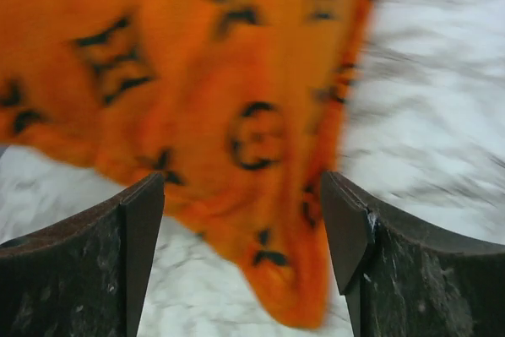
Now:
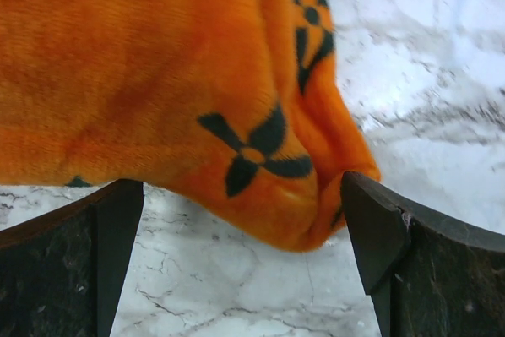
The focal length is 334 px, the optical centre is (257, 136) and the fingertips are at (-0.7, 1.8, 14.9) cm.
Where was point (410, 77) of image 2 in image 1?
[404, 170]
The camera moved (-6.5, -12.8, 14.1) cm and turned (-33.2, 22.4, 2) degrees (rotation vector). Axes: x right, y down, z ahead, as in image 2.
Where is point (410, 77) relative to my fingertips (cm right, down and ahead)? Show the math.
In image 1: (404, 170)
Lens distortion: small
With the camera's turn undone = (404, 170) rotated by (33.2, -22.4, -2) degrees = (267, -37)
Disparity in x = 267 - 410 = -143 px
Pixels from centre = 267 - 257 = 10 px
Depth = (focal length × move right - pixels from centre × move ahead) / disparity = (334 × (-6.5) - 10 × 14.1) / (-143) = (-2171 - 141) / (-143) = -2312 / (-143) = 16.2 cm
Right of the camera = (x - centre x) × depth / focal length = (410 - 257) × 16.2 / 334 = 7.4 cm
Down from the camera = (y - centre y) × depth / focal length = (77 - 136) × 16.2 / 334 = -2.9 cm
From the fingertips = (right, down, depth) - fingertips = (7.4, -2.9, 16.2) - (-0.7, 1.8, 14.9) = (8.1, -4.7, 1.3) cm
Between the fingers? no
